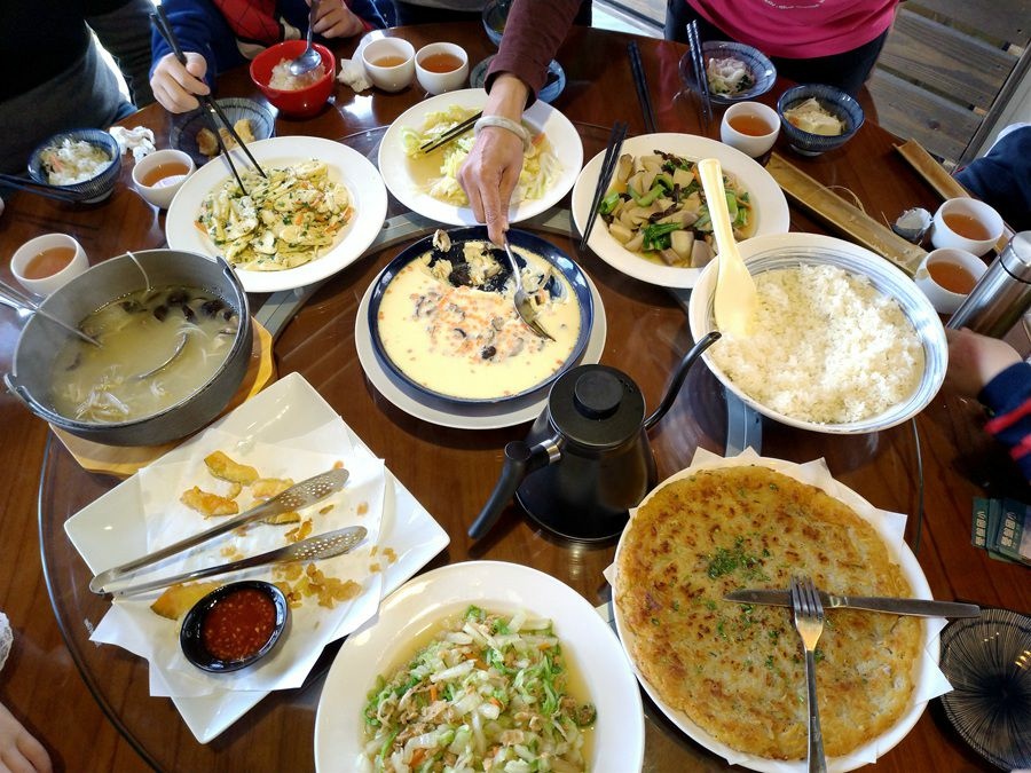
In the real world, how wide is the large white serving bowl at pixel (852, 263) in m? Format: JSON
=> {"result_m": 0.259}
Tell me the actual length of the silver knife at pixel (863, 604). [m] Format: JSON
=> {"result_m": 0.199}
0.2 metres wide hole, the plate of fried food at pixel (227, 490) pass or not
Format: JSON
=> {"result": false}
